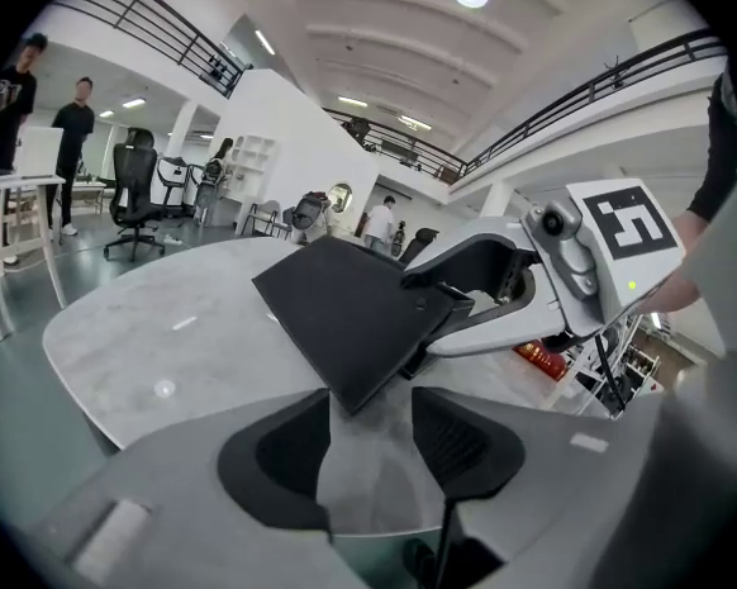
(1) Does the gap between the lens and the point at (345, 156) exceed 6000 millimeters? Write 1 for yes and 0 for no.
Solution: 0
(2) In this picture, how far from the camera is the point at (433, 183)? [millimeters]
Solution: That's 4353 millimeters.
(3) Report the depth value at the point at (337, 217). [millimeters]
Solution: Its depth is about 3489 millimeters.
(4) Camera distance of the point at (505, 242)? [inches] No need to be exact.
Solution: Maybe 5 inches.
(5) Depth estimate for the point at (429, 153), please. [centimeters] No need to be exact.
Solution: That's 428 centimeters.
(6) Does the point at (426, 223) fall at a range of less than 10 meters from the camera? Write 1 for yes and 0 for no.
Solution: 1
